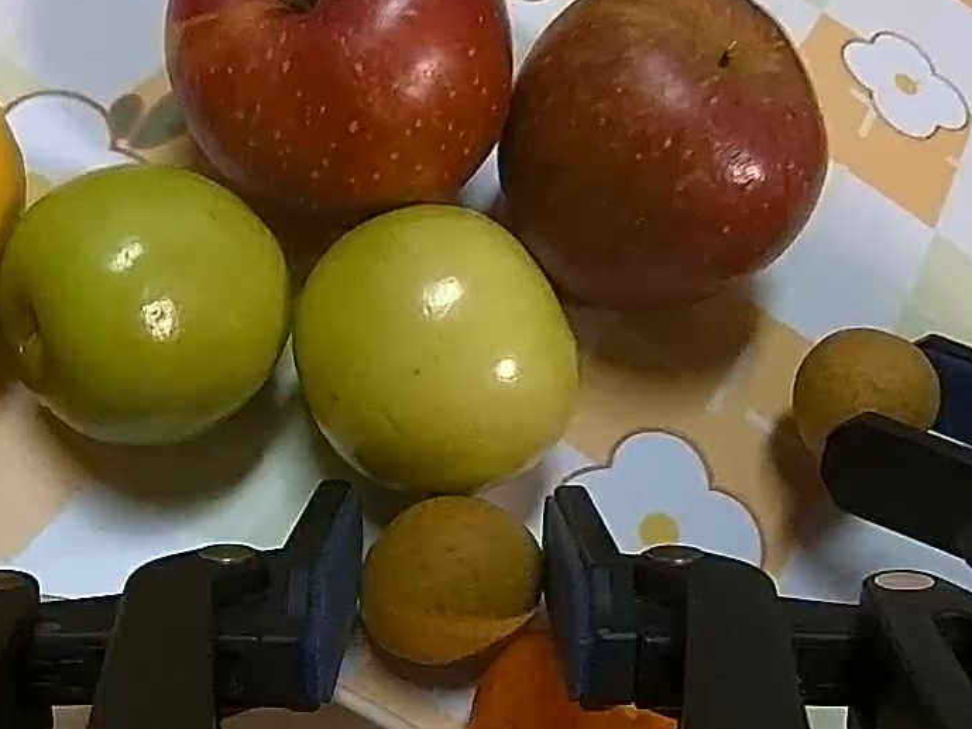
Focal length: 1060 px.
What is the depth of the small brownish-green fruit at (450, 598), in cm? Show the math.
True size ≈ 2.6 cm
Edge pixels: (450, 497), (450, 662)
Size in the image = 662 - 497 = 165 px
Depth = focal length * true size / size in the image = 1060 * 2.6 / 165 = 16.7 cm
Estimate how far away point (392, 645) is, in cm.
15.7
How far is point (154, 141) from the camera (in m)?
0.212
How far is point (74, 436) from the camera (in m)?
0.175
